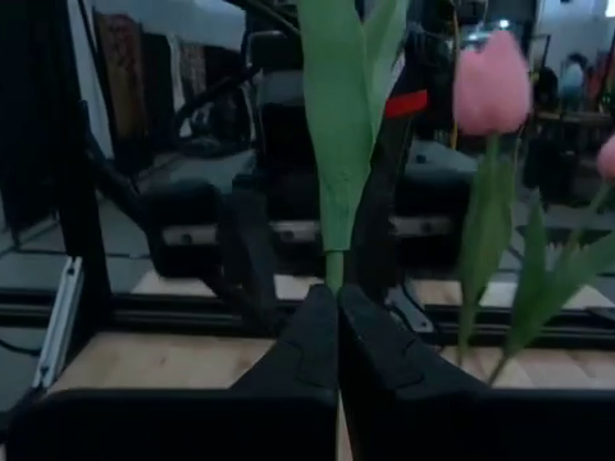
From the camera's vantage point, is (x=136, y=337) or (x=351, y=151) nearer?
(x=351, y=151)

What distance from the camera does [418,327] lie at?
542 mm

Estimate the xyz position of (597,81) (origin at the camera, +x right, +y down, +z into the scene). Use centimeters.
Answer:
(291.4, -150.0, 422.2)

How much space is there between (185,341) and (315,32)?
483 millimetres

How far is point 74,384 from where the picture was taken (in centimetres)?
44.6

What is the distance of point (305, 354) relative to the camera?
0.222 ft

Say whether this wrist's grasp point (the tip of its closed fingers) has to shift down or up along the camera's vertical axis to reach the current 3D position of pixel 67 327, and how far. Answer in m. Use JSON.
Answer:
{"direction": "down", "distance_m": 0.095}

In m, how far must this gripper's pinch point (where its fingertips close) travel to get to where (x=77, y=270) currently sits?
0.489

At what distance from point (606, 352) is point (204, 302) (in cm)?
53.4

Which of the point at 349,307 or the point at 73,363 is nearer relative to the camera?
the point at 349,307

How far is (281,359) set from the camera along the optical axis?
6.6 centimetres

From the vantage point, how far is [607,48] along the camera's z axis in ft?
13.817

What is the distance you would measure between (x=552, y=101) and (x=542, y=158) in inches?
27.18

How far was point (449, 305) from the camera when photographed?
0.605 metres

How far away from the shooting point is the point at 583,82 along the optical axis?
430.2 centimetres

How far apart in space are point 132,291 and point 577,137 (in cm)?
472.4

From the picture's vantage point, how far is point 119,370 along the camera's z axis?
1.548 feet

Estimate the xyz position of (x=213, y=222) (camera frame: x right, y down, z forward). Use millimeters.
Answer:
(-55, -5, 244)

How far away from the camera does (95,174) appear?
1.562ft

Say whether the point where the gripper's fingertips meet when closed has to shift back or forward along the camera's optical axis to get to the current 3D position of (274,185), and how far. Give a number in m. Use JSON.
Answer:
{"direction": "forward", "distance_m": 0.126}

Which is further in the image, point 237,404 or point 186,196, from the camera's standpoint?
point 186,196

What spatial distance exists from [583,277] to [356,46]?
0.166 m

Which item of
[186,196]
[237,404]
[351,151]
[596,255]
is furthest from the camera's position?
[186,196]

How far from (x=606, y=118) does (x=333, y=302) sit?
16.188ft

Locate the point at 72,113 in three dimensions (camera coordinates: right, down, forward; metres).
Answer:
(-0.258, -0.129, 0.447)

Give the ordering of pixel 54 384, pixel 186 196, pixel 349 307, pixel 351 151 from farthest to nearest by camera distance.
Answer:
1. pixel 54 384
2. pixel 186 196
3. pixel 351 151
4. pixel 349 307

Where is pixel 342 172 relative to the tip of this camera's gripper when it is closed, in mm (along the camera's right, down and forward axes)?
(3, -37, 17)
